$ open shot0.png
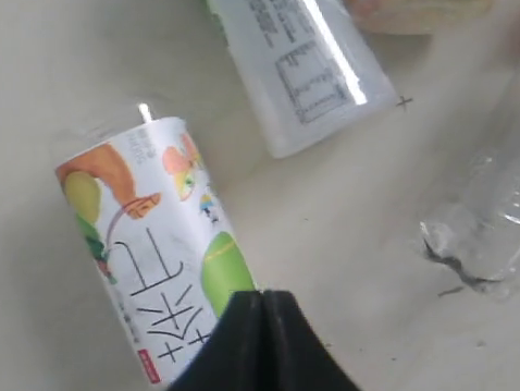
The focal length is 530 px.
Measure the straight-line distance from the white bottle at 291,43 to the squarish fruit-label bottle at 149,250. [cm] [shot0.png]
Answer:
10.9
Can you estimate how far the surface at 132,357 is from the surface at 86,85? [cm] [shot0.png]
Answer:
15.5
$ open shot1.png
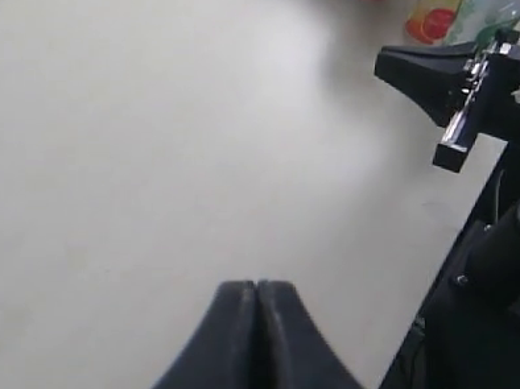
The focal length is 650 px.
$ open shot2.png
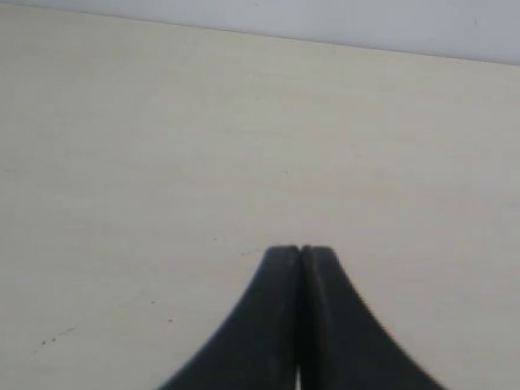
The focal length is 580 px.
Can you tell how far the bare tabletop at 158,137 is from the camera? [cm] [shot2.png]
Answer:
48.4
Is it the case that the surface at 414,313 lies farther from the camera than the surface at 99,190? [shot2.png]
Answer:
No
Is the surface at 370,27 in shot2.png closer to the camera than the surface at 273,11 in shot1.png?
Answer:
Yes
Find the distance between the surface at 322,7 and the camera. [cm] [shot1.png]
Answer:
81.8
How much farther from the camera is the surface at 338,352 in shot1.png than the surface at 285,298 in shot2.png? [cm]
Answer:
46.4
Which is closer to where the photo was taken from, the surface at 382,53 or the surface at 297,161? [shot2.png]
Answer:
surface at 297,161
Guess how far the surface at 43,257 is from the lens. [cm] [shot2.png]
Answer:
37.4
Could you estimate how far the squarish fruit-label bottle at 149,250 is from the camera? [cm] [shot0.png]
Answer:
23.5
